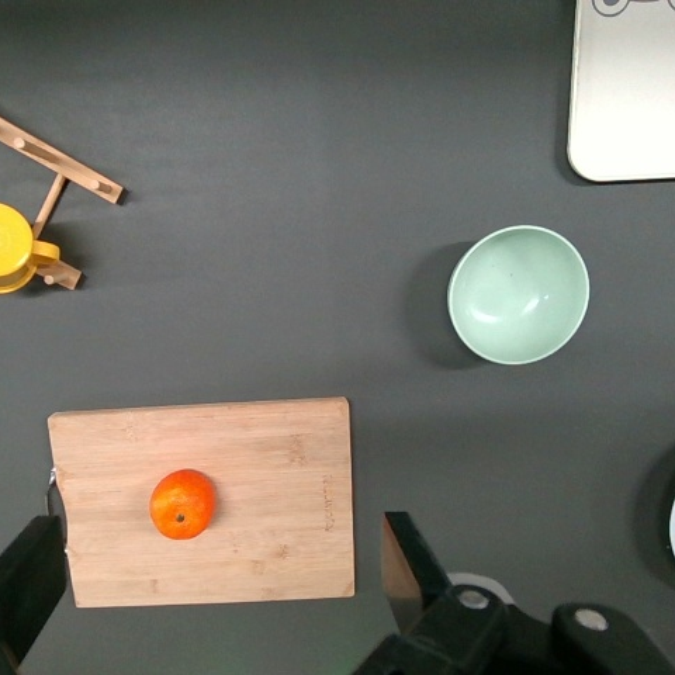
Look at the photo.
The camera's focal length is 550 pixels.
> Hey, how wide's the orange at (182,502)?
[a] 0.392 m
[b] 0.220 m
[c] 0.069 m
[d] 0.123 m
[c] 0.069 m
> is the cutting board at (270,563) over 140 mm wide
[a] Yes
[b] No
[a] Yes
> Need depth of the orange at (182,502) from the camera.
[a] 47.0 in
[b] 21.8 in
[b] 21.8 in
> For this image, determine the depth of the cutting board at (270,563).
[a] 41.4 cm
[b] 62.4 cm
[b] 62.4 cm
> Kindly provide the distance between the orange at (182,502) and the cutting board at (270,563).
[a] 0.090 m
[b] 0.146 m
[b] 0.146 m
